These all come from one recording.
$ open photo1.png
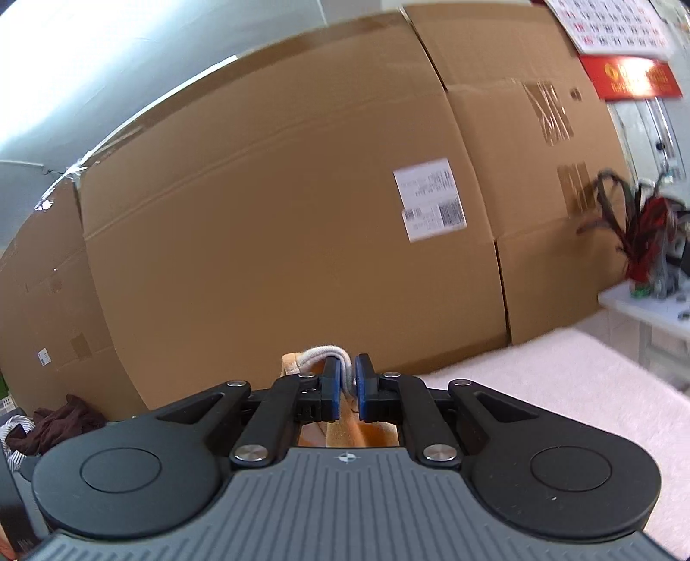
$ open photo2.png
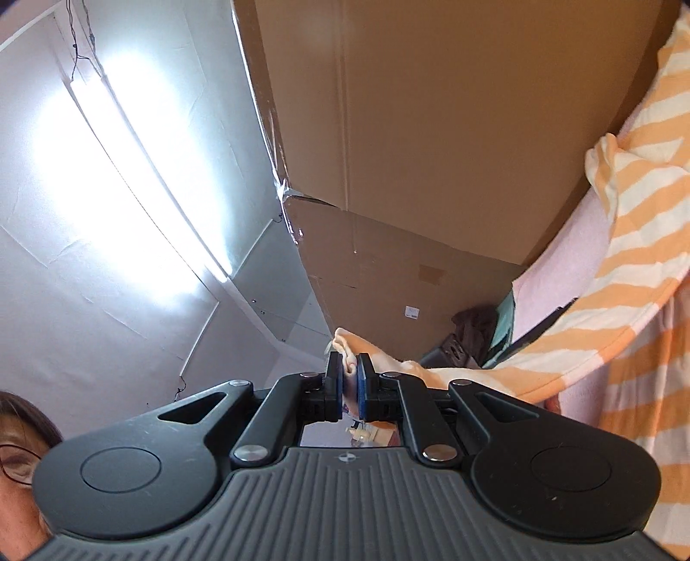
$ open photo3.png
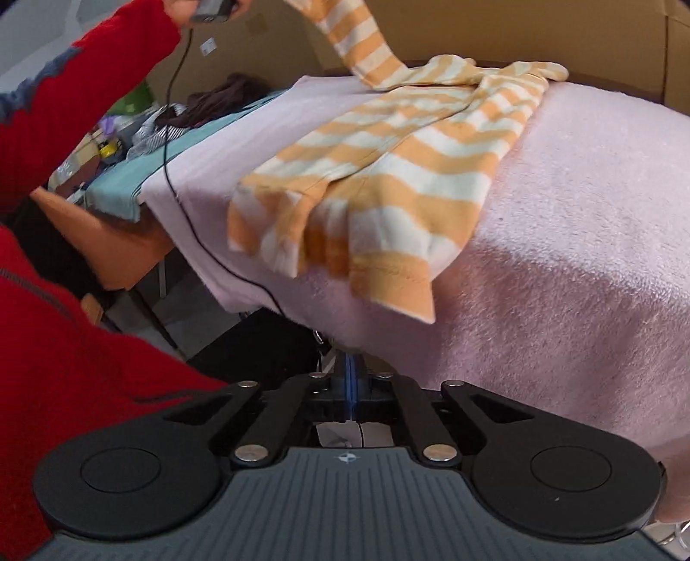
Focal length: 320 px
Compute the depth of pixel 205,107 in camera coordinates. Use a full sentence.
The distance from the camera to pixel 205,107 is 70.9 centimeters.
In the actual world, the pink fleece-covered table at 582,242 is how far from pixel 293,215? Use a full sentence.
In the real scene, the pink fleece-covered table at 582,242 and pixel 293,215 are separated by 18.5 centimeters, point to point.
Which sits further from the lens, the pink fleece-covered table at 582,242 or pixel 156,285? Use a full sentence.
Between pixel 156,285 and the pink fleece-covered table at 582,242, the one lying at greater depth is pixel 156,285.
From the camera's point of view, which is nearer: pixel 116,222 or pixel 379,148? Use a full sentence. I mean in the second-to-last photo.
When pixel 116,222 and pixel 379,148 are compared by distance to the camera, the closer is pixel 379,148.
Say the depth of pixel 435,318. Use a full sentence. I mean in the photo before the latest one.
The distance between the lens and pixel 435,318 is 92.3 centimeters.
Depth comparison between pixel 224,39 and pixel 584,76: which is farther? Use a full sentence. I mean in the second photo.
Between pixel 224,39 and pixel 584,76, the more distant from the lens is pixel 224,39.
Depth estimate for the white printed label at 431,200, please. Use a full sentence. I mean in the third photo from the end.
Looking through the camera, the white printed label at 431,200 is about 38.8 centimeters away.
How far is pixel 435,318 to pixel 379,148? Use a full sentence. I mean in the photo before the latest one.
Measured in 3D, the distance from pixel 435,318 to pixel 379,148 is 61.1 centimeters.
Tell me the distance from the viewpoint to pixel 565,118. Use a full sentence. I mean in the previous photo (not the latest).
The estimated depth of pixel 565,118 from the camera is 27.2 centimeters.
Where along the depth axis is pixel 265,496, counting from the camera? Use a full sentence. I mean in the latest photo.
Pixel 265,496 sits 4.5 centimeters from the camera.
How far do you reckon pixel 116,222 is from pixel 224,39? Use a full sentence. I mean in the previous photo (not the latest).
Measured point to point, pixel 116,222 and pixel 224,39 are 89.0 centimeters apart.
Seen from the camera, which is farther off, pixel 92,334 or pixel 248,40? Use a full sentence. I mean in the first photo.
From the camera's viewpoint, the farther of pixel 92,334 and pixel 248,40 is pixel 248,40.
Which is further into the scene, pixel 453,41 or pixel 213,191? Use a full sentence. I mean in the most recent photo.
Between pixel 453,41 and pixel 213,191, the more distant from the lens is pixel 453,41.
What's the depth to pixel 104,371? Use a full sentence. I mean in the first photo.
From where the picture was taken, pixel 104,371 is about 53.7 centimeters away.
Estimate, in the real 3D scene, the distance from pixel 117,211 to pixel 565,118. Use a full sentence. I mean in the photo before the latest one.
Measured in 3D, the distance from pixel 117,211 to pixel 565,118 is 130.1 centimeters.
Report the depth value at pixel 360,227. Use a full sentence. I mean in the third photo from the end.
Along the camera's viewing axis, pixel 360,227 is 40.1 centimeters out.
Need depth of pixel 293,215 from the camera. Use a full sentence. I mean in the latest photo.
Relative to the camera, pixel 293,215 sits at a depth of 21.7 centimeters.
